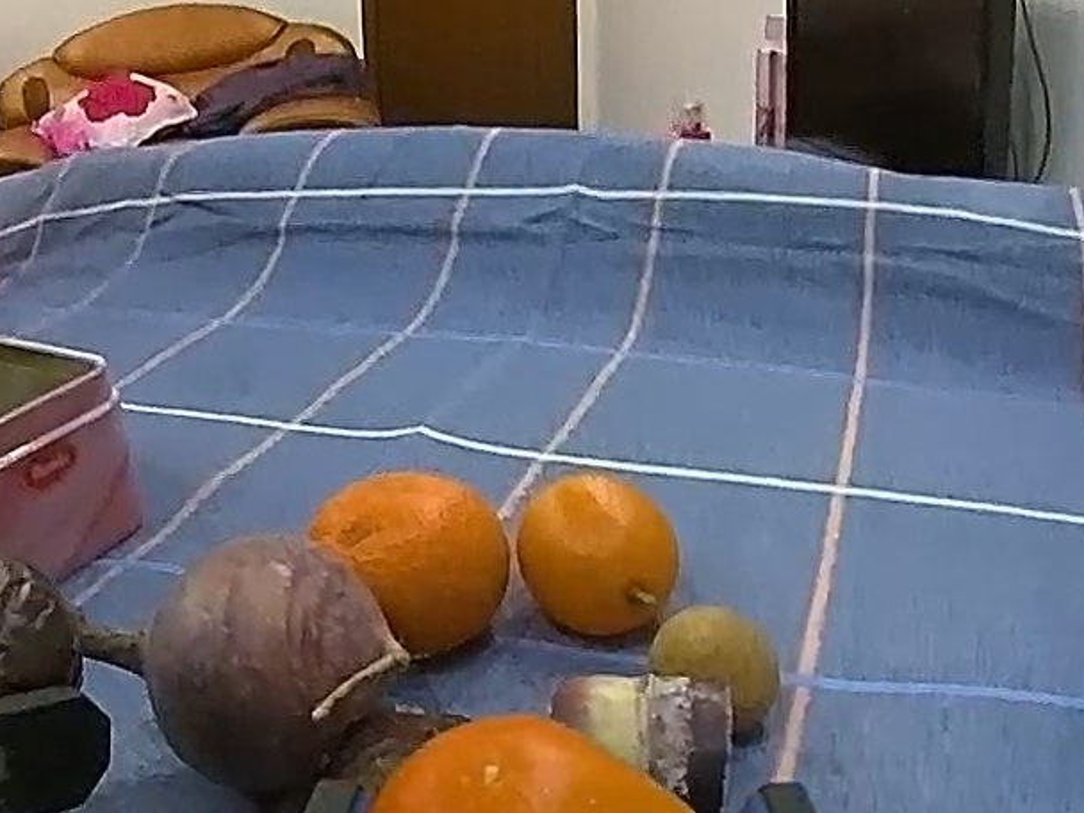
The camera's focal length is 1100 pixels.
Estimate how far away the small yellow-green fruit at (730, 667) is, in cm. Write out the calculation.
Real size ≈ 2.7 cm
Edge pixels: (667, 621), (774, 700)
Apparent size = sqrt((774 - 667)^2 + (700 - 621)^2) = 133 px
Distance from the camera = focal length * real size / apparent size = 1100 * 2.7 / 133 = 22.3 cm
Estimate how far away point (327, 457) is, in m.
0.332
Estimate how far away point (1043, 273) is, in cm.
38.8
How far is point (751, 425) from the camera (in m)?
0.348
